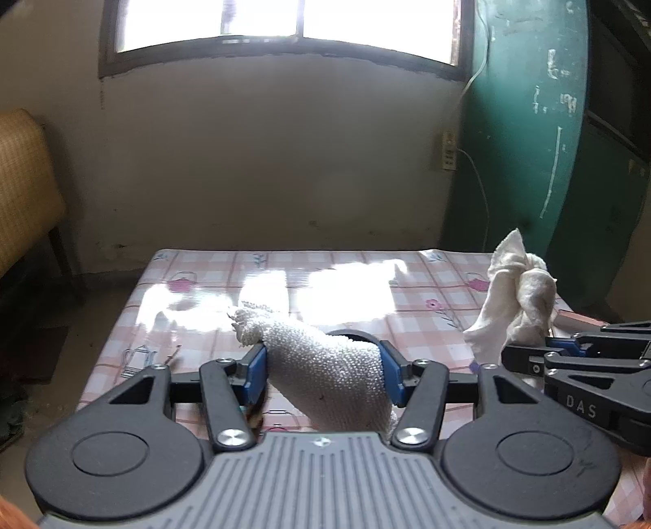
> Depth to the spot at pixel column 547, row 116, please.
63.0 cm
> Which is nearer in depth, the spot at pixel column 208, row 202 or the spot at pixel column 432, row 508?
the spot at pixel column 432, row 508
> Please tell me the depth of the spot at pixel column 103, row 227 as seen from the camera.
94.1 cm
> How far is the spot at pixel column 103, row 227 from the spot at pixel column 208, row 202?
45.3 cm
> Depth to the spot at pixel column 139, row 238, please.
101.5 cm
> Which has the larger depth value, the spot at pixel column 233, row 102 or the spot at pixel column 185, row 270?
the spot at pixel column 233, row 102
